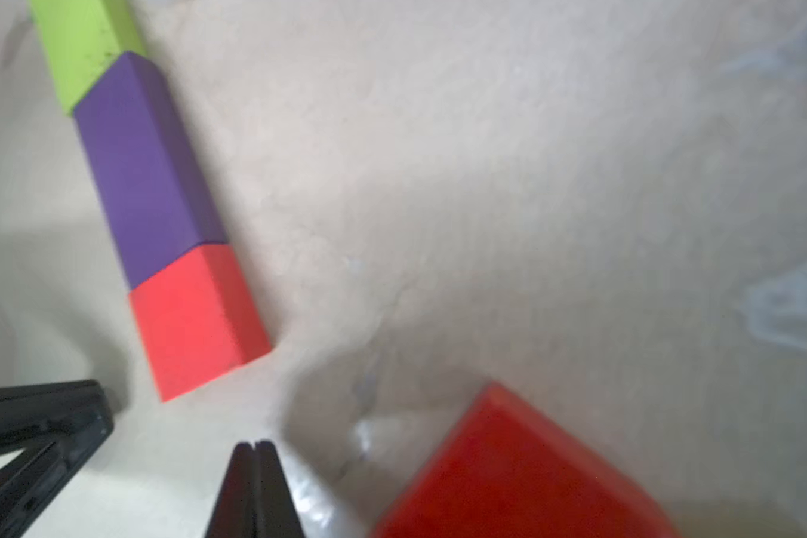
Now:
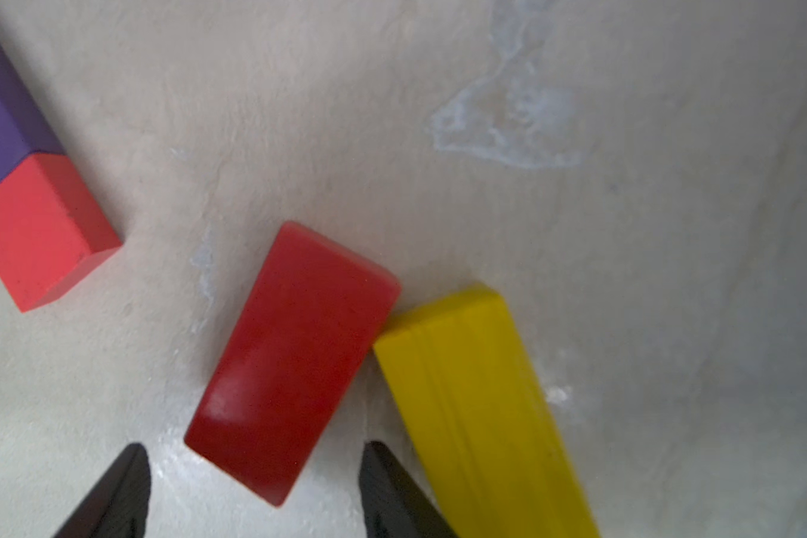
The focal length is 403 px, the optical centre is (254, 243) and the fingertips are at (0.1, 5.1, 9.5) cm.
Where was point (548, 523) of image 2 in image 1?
out of view
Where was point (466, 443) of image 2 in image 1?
out of view
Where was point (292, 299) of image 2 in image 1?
[497, 500]
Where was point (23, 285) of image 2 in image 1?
[169, 375]
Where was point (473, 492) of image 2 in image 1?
out of view
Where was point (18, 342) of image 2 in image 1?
[151, 418]
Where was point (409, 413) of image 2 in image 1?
out of view
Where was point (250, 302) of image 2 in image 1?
[432, 481]
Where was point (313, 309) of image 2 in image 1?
[527, 524]
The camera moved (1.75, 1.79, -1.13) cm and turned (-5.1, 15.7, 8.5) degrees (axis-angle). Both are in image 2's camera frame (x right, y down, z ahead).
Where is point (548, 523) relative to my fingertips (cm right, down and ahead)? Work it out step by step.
In image 1: out of view, so can't triangulate
Depth by eye: about 8.8 cm
Right of the camera: about 6.4 cm
Down from the camera: about 5.7 cm
From the fingertips = (right, down, depth) - fingertips = (6.4, 5.7, 8.8) - (0.1, 5.1, 9.5) = (6.3, 0.6, -0.7) cm
Between the fingers? no
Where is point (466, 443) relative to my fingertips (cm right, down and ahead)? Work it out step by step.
In image 1: out of view, so can't triangulate
Depth by eye: about 9.0 cm
Right of the camera: about 4.7 cm
Down from the camera: about 4.2 cm
From the fingertips = (right, down, depth) - fingertips = (4.7, 4.2, 9.0) - (0.1, 5.1, 9.5) = (4.6, -0.9, -0.5) cm
Between the fingers? maybe
